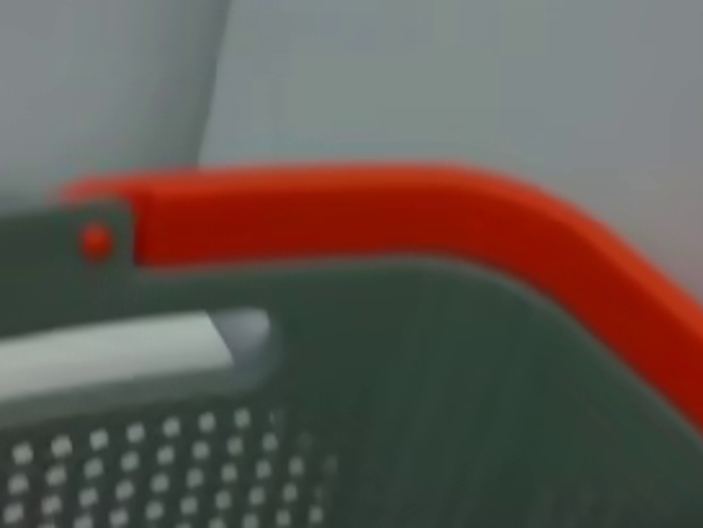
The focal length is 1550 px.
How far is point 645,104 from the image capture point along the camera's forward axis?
1.410ft

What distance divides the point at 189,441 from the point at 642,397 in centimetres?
11.4

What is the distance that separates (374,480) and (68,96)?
247 millimetres

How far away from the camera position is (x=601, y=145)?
448 millimetres

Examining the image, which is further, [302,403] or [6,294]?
[302,403]

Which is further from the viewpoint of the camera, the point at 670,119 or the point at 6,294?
the point at 670,119

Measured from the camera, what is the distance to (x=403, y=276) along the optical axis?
406 mm

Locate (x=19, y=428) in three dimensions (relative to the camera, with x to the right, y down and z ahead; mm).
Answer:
(-78, 39, 375)

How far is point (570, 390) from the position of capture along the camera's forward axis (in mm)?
406

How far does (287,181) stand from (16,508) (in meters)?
0.102

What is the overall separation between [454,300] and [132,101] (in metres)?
0.258

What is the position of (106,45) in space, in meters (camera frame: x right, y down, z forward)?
(-0.095, -0.085, 0.607)

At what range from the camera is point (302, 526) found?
437 millimetres

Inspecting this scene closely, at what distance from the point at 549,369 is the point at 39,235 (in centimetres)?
14.1

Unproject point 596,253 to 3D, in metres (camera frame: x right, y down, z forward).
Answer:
(0.062, -0.003, 0.391)

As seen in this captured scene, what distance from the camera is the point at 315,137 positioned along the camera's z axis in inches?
23.46

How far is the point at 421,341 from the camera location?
42.0cm

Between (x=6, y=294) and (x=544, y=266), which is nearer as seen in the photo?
(x=6, y=294)

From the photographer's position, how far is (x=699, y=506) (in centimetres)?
37.7

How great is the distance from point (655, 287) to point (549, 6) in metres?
0.115

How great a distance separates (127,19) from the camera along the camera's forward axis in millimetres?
605
